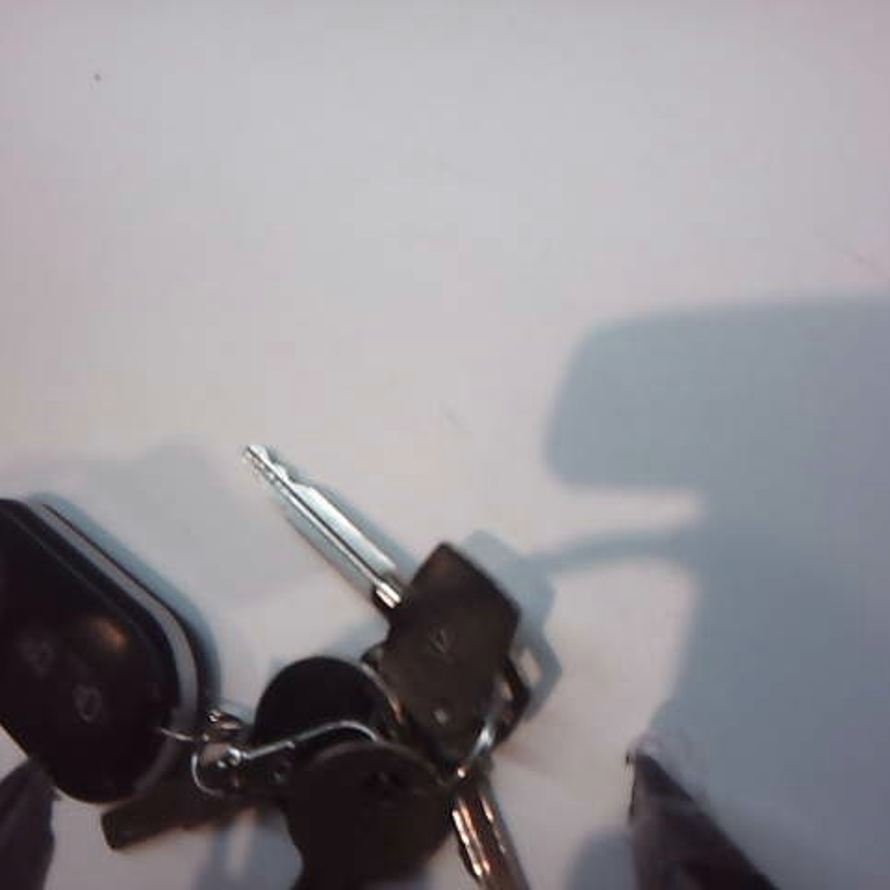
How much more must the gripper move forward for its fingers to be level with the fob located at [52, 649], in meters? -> 0.045 m
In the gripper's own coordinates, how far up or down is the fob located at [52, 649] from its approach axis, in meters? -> 0.028 m down
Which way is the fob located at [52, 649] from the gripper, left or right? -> left
